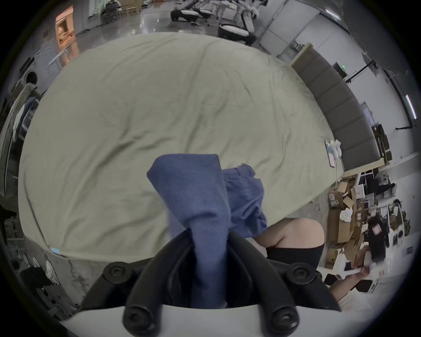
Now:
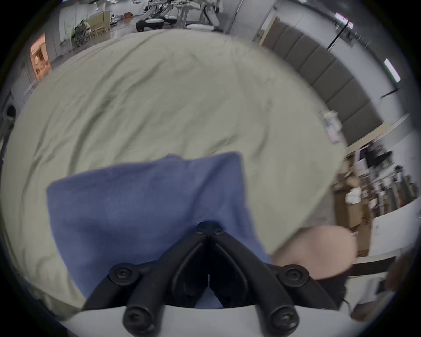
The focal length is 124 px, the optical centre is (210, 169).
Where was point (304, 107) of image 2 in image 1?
[311, 137]
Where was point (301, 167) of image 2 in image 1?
[293, 181]
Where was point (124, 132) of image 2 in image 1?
[207, 146]
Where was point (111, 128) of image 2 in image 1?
[198, 141]
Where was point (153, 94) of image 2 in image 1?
[220, 123]
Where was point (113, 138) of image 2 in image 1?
[200, 148]
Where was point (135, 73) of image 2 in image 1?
[203, 96]
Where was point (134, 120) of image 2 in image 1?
[211, 139]
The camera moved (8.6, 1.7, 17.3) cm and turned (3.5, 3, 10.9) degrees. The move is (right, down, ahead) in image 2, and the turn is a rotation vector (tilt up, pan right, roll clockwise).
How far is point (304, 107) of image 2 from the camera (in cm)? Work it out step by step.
In image 1: (311, 137)
Lens distortion: too large to triangulate
Depth ≈ 37.1 cm
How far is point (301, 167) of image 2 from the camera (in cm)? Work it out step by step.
In image 1: (293, 181)
Lens distortion: too large to triangulate
Depth ≈ 22.7 cm
